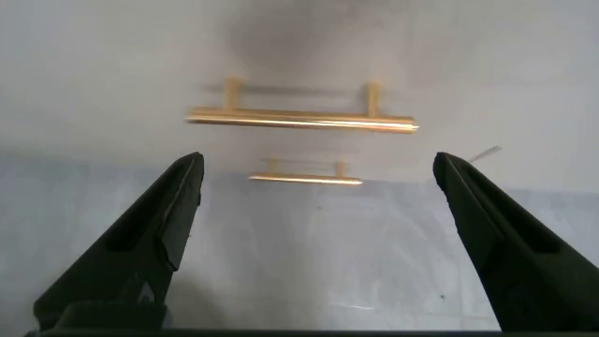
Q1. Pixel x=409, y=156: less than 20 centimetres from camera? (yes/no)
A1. No.

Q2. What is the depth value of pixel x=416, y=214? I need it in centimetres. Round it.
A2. 58 centimetres.

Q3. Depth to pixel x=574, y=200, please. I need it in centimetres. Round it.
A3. 56 centimetres.

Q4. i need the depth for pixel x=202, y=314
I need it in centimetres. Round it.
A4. 57 centimetres.

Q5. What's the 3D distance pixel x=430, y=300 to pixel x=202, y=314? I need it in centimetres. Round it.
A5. 41 centimetres.

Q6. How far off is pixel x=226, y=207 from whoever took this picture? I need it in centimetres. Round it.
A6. 60 centimetres.

